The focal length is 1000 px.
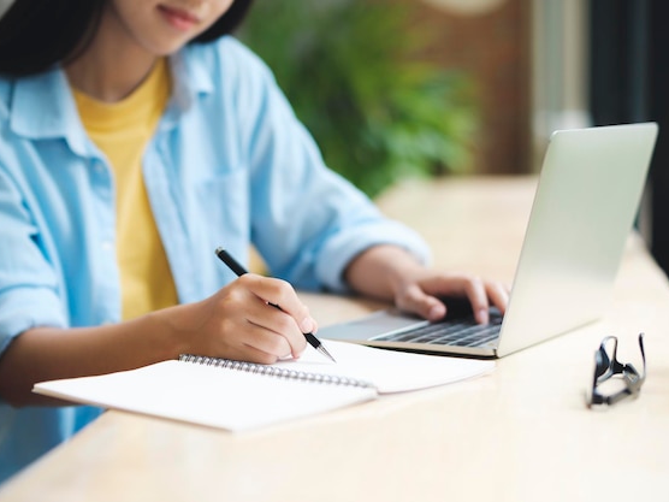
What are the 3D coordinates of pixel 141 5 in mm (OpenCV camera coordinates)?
(-253, -322, 1316)

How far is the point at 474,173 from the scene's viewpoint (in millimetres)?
5649

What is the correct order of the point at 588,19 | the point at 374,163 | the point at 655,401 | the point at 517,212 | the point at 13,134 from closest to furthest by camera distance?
1. the point at 655,401
2. the point at 13,134
3. the point at 517,212
4. the point at 588,19
5. the point at 374,163

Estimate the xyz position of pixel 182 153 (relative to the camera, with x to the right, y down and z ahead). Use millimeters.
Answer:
(-224, -143, 1473)

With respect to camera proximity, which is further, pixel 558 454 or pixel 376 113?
pixel 376 113

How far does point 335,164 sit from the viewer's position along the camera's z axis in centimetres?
479

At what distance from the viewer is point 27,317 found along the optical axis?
1085 mm

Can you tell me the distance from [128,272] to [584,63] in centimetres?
317

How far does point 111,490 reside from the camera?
25.0 inches

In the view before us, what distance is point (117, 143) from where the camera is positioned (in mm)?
1431

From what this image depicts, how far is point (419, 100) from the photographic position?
4.89m

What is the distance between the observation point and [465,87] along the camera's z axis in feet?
17.3

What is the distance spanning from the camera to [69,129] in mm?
1321

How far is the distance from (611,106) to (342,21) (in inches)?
82.3

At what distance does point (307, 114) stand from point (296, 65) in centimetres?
29

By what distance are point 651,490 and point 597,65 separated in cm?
324

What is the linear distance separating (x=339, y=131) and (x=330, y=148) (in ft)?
0.32

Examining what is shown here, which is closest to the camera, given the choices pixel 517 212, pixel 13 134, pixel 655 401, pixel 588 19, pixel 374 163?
pixel 655 401

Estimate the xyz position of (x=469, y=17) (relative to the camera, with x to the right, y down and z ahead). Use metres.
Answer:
(0.74, -1.28, 5.48)

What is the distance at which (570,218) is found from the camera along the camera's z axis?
0.99 meters

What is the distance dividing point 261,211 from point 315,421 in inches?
33.5

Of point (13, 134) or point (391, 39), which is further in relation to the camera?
point (391, 39)

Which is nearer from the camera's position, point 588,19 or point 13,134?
point 13,134
